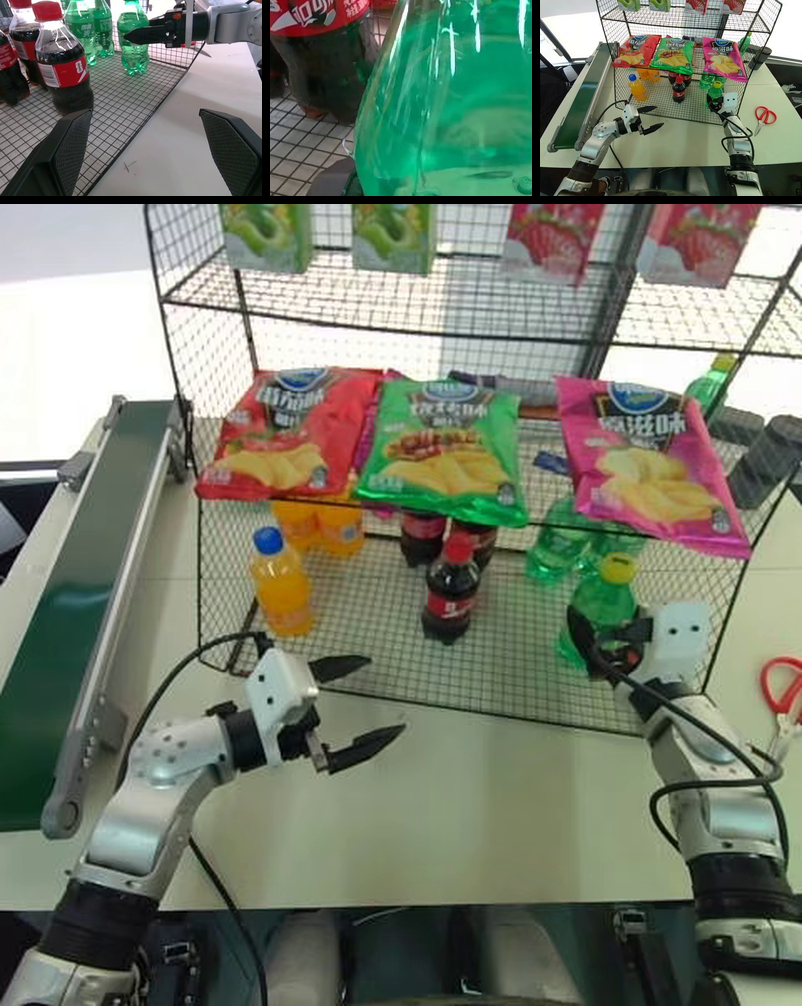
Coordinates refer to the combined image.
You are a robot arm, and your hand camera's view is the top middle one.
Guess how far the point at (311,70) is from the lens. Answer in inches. Approximately 9.8 inches.
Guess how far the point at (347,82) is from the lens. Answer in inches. Approximately 10.3 inches.
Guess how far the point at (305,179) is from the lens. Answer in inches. Approximately 9.9 inches.
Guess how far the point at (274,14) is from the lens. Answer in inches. Approximately 9.0 inches.
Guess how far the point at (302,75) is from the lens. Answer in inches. Approximately 9.9 inches.
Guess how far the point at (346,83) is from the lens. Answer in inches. Approximately 10.3 inches.
